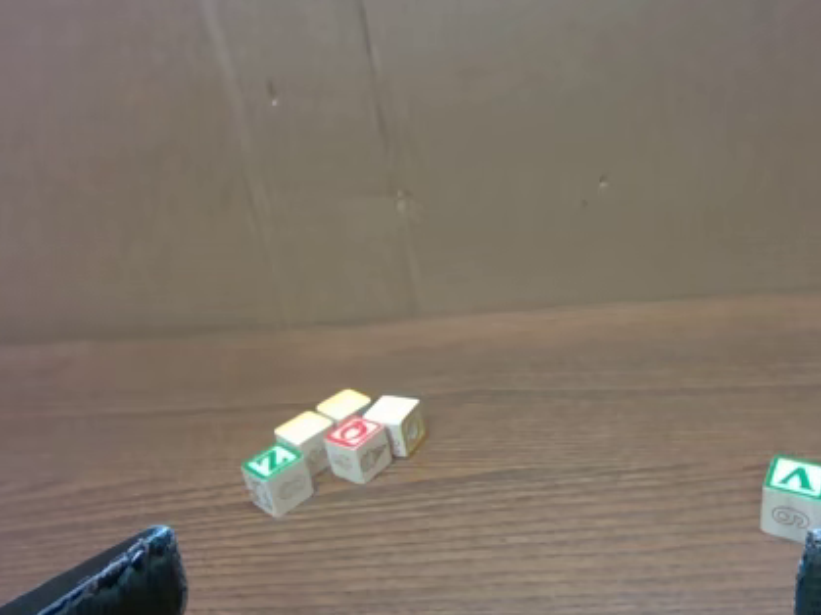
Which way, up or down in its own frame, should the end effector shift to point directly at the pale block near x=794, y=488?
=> down
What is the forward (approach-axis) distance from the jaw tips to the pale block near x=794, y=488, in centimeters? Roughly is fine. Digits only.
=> 18
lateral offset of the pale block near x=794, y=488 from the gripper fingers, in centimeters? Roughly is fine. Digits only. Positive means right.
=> 15
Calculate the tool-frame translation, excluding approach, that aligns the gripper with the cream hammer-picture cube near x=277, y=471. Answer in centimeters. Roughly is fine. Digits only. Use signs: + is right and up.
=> (-13, -17)
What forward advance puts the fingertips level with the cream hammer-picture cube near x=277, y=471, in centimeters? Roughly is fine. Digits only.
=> 25
